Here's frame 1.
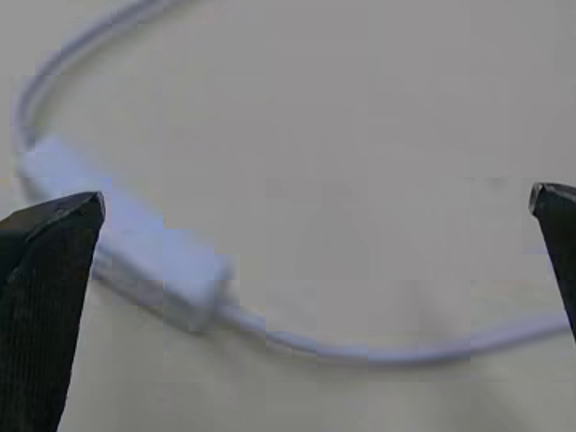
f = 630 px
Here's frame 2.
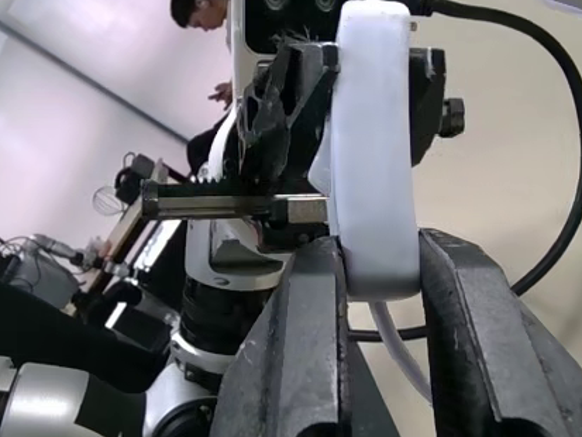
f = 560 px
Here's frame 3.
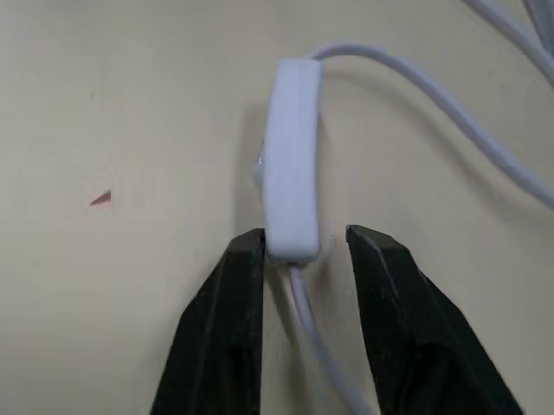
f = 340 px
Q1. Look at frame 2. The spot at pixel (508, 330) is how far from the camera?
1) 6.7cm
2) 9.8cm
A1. 1

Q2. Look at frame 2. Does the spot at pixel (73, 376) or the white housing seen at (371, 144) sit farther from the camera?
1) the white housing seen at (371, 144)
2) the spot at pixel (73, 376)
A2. 2

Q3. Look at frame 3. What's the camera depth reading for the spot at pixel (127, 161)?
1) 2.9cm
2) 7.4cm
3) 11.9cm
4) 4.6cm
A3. 3

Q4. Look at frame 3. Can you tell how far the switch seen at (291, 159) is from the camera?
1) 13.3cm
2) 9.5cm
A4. 2

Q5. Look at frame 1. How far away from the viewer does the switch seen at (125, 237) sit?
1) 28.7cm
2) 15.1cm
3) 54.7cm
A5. 2

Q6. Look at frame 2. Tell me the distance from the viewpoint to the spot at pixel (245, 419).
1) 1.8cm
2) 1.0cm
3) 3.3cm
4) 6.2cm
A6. 4

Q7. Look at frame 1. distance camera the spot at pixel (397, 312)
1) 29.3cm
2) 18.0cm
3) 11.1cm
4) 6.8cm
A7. 2

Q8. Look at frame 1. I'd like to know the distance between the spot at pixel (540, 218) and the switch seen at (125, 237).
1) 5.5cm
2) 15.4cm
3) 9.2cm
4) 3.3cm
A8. 3

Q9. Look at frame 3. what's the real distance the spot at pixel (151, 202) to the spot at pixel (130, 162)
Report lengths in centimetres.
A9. 1.7cm

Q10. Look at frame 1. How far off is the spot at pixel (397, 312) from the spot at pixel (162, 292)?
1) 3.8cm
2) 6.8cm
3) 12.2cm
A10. 2

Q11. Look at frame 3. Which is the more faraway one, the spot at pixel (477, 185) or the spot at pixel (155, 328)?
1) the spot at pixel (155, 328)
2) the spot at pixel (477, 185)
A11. 2

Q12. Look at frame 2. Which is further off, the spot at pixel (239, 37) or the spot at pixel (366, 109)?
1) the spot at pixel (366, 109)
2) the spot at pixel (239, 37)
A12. 2

